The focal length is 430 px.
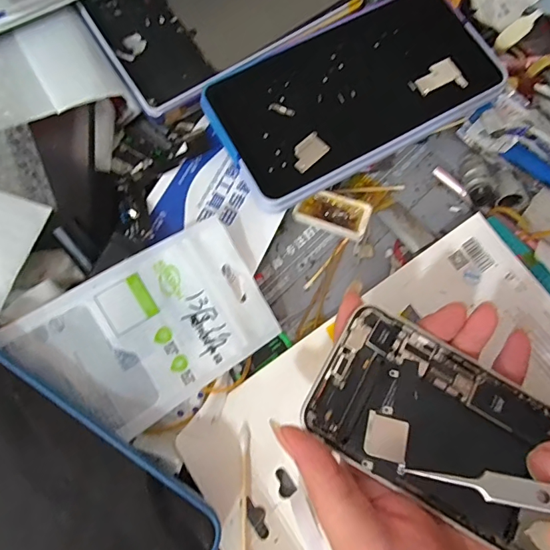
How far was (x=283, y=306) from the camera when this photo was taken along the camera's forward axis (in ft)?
0.901

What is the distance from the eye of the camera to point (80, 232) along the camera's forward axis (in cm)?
23.8

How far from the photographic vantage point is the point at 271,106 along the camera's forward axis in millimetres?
278

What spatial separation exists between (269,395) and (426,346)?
93 millimetres

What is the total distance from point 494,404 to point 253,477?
132mm

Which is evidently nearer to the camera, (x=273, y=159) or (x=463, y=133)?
(x=273, y=159)

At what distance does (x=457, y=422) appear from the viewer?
0.687 ft

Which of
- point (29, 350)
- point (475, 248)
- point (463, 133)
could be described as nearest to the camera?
point (29, 350)

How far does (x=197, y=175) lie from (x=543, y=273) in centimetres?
23.1

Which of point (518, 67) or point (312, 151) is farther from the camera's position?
point (518, 67)

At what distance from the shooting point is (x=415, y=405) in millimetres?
209

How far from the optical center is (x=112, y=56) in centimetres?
27.8

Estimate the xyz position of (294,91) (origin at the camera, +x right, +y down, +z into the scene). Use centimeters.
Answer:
(1.4, -12.4, 28.0)

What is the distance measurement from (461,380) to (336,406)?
0.064 metres

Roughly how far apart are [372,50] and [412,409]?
236mm

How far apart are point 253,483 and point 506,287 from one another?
19.0cm

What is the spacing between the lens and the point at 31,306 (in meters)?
0.231

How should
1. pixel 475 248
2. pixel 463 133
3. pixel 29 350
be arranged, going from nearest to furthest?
pixel 29 350, pixel 475 248, pixel 463 133

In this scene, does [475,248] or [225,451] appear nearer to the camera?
[225,451]

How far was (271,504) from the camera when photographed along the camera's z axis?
0.236m

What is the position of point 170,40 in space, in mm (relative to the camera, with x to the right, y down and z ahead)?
(-72, -162, 289)

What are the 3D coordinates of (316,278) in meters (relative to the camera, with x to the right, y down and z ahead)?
(0.027, 0.002, 0.278)

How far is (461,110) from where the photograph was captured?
29.7 cm
